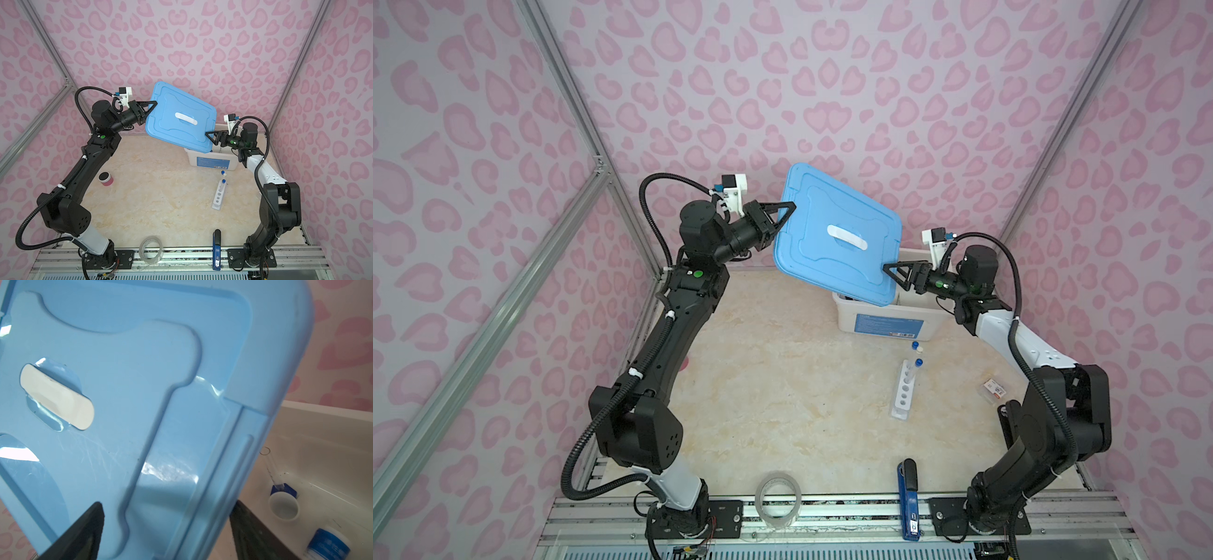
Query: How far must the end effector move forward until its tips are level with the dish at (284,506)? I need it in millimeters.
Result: About 119 millimeters
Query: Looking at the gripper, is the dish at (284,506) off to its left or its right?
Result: Right
